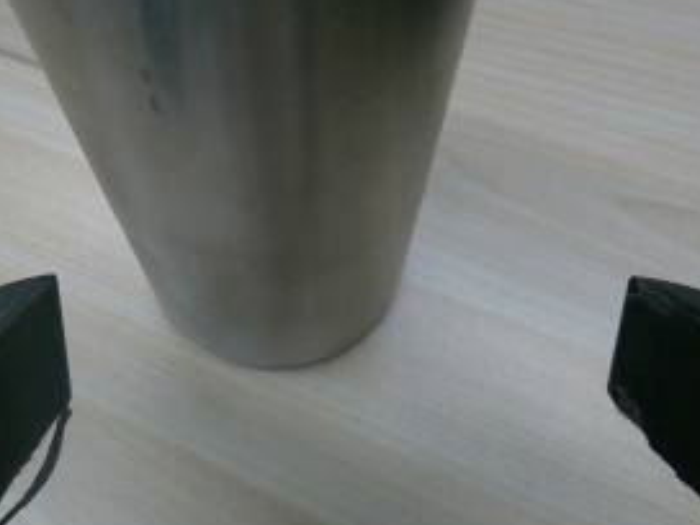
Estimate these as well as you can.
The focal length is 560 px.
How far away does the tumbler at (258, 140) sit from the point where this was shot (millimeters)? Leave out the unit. 91
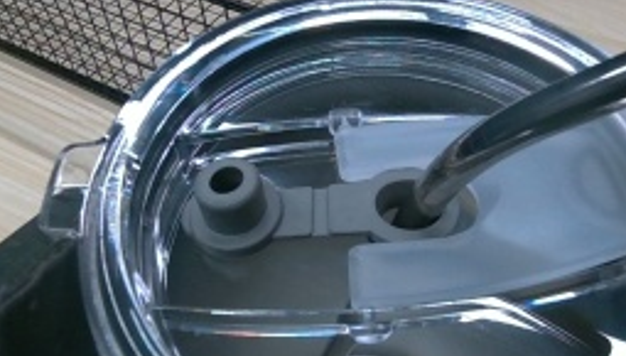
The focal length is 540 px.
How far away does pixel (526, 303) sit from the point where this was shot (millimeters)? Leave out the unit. 71
